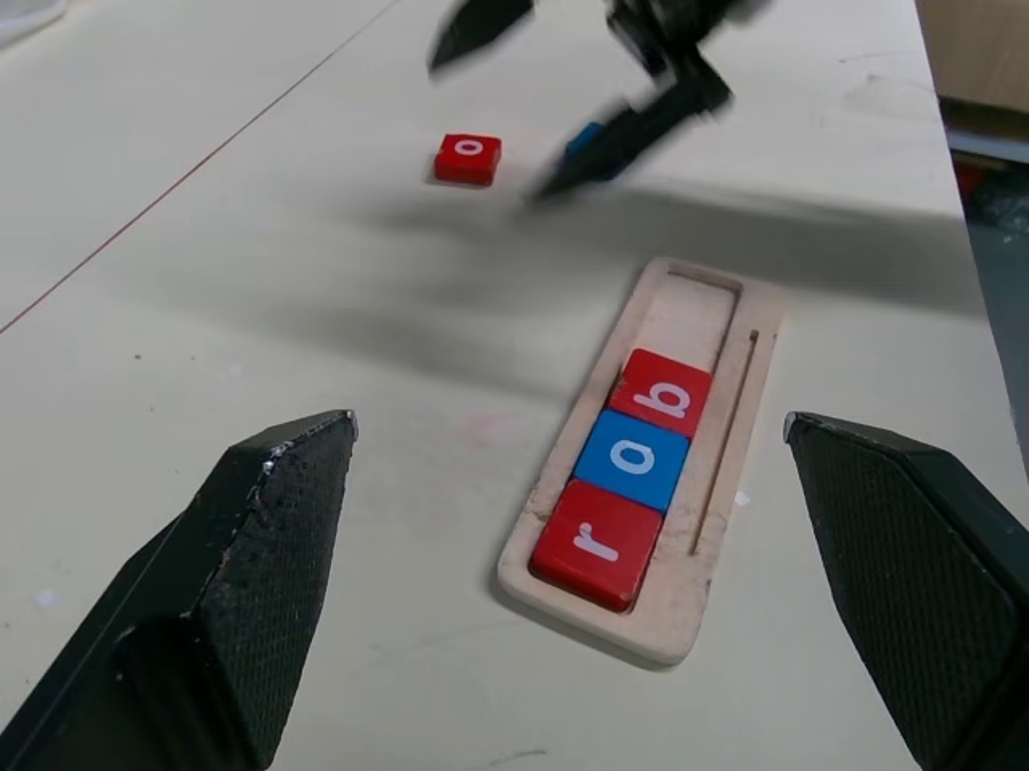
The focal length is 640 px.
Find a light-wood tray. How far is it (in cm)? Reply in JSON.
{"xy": [708, 323], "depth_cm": 26.8}
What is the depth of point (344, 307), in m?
0.270
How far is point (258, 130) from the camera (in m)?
0.366
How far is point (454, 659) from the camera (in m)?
0.179
